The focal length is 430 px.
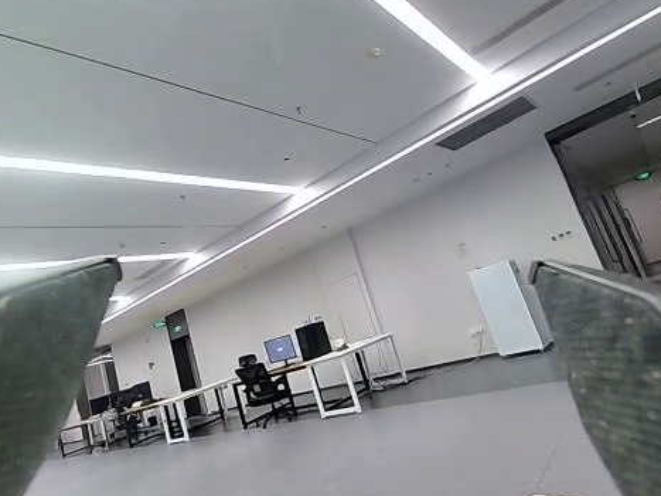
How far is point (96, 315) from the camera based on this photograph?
0.289 ft

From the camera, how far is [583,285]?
0.261 feet

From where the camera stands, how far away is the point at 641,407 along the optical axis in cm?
7.1

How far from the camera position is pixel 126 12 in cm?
197.0

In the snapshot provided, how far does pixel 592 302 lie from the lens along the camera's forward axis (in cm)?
7.8

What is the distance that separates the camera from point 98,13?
76.18 inches
